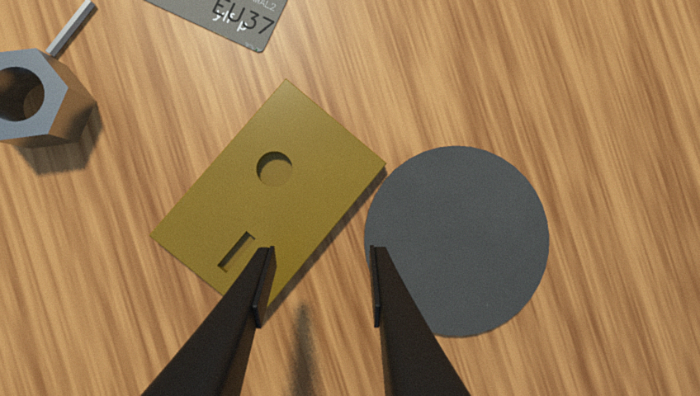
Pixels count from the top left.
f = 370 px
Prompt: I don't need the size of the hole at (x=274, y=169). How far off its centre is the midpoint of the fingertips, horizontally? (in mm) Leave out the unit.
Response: 44

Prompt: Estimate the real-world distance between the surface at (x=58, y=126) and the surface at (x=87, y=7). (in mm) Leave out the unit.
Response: 64

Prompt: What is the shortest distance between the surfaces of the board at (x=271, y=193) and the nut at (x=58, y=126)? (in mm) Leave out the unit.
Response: 58

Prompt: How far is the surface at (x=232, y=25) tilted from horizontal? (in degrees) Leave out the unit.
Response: 0

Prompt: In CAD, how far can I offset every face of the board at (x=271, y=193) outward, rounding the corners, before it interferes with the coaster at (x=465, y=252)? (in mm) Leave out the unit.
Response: 5

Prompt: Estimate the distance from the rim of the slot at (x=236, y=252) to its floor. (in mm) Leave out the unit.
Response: 4

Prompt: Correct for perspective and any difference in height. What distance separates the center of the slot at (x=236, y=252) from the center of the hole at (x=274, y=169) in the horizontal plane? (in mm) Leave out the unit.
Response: 44

